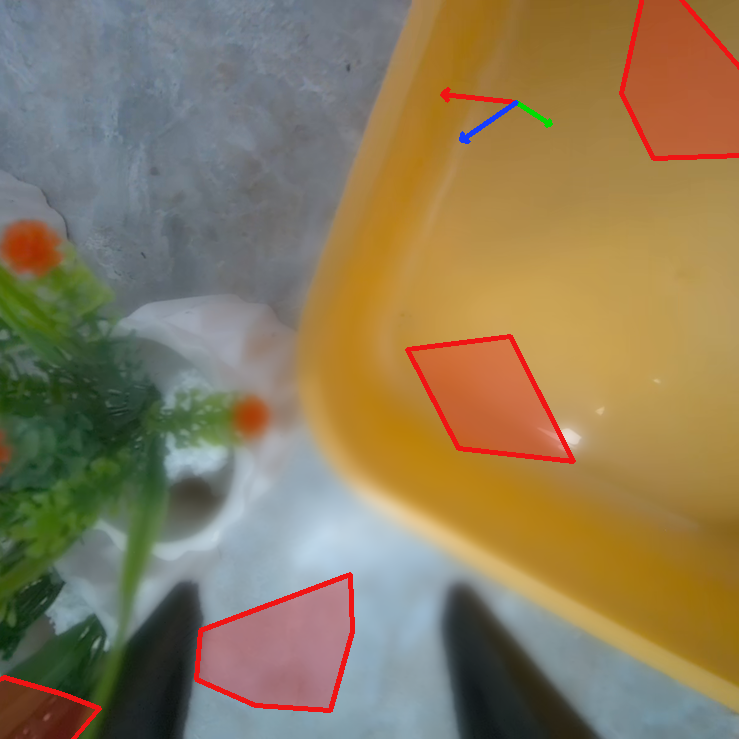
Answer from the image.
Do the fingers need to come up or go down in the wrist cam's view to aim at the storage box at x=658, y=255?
Shift up.

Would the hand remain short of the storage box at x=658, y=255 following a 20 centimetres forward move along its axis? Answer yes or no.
No.

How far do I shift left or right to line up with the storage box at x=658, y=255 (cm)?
For the storage box at x=658, y=255: 13.4 centimetres right.

